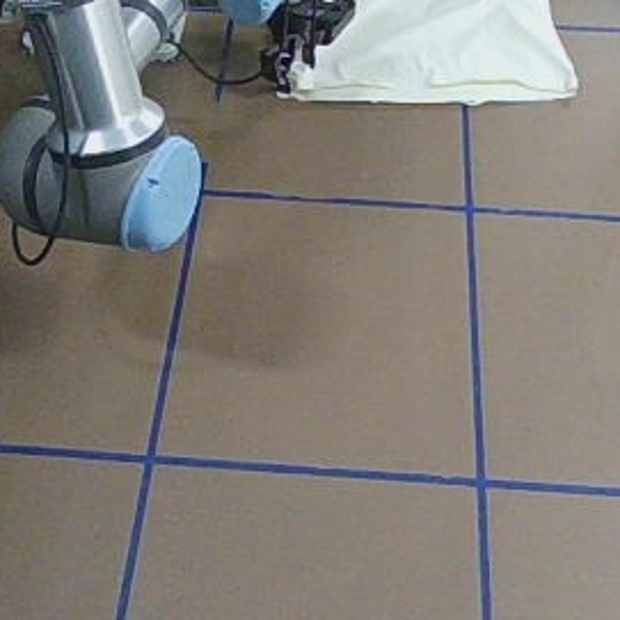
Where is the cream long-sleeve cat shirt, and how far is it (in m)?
(419, 28), 1.450 m
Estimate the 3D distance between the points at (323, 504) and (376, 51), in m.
0.748
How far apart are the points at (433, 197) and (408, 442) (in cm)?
37.9
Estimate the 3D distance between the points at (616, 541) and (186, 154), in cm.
65.5
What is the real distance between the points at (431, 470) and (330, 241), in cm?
34.9
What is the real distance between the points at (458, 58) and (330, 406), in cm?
64.8
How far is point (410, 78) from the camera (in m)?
1.373
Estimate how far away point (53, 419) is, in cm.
105.1
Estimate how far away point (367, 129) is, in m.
1.324
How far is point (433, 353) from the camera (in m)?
1.102
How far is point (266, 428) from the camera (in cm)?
104.6
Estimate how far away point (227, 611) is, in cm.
92.6
